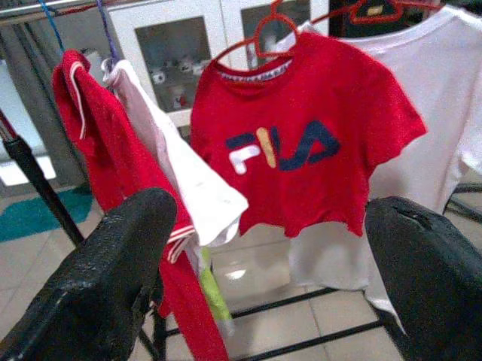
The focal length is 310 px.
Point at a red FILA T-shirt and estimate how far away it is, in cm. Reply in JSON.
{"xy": [301, 143], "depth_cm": 54.9}
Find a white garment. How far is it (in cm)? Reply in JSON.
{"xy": [188, 180], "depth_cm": 37.3}
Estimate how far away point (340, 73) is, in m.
0.460
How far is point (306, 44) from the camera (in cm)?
46.6
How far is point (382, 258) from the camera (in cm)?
9.3
